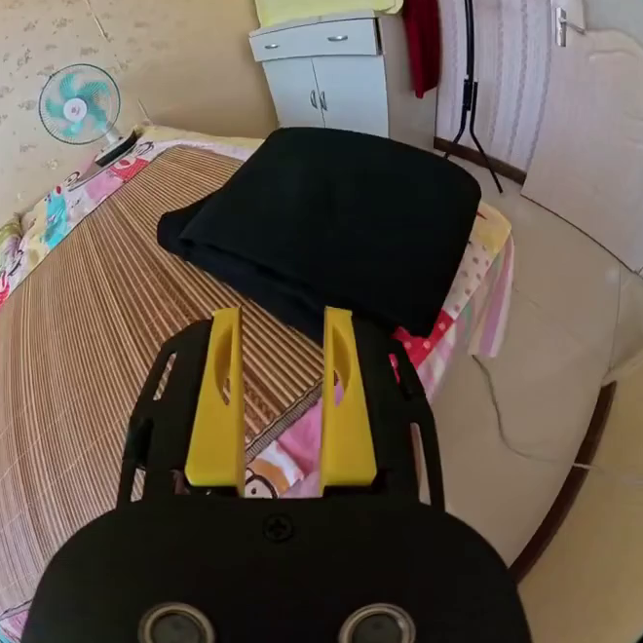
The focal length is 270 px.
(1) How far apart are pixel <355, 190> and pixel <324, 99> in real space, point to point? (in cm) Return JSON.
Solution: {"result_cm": 123}
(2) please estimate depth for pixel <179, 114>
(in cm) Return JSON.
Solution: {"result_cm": 99}
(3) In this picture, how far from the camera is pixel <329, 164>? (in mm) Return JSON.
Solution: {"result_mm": 264}
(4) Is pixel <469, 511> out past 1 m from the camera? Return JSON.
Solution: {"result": false}
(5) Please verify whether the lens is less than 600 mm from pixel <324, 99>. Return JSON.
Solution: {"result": false}
